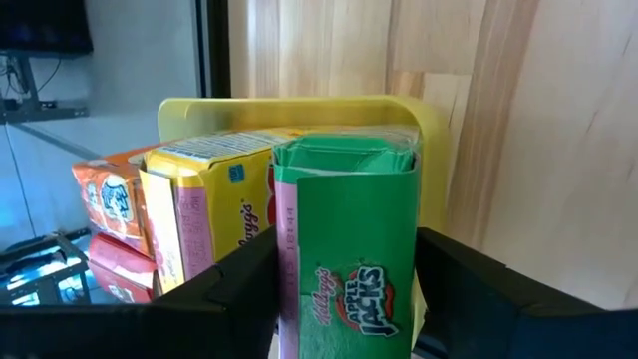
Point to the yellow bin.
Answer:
(299, 103)

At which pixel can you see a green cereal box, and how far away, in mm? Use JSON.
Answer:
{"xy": [349, 229], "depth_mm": 75}

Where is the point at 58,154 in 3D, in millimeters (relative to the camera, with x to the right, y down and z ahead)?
(-2388, -262, 2894)

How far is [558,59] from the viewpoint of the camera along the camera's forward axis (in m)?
0.147

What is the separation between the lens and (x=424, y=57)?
0.590 feet

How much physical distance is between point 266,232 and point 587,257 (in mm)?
165

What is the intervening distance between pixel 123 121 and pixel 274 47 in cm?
229.1

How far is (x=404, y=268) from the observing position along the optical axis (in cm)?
7.7

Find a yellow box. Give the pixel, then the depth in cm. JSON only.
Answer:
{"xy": [214, 199], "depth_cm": 11.5}

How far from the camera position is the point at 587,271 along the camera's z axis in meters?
0.162

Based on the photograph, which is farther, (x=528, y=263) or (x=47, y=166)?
(x=47, y=166)

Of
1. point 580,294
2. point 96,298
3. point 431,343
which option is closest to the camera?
point 580,294

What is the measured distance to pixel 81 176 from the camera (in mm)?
162

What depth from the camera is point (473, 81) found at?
0.554 ft

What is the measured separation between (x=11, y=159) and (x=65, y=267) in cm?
210.5

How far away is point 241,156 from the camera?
121 mm

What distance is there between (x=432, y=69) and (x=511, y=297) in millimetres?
147

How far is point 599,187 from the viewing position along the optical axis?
0.495ft

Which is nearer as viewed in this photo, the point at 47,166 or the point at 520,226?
the point at 520,226

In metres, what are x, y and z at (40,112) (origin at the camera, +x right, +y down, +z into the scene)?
(-1.948, -0.490, 2.210)
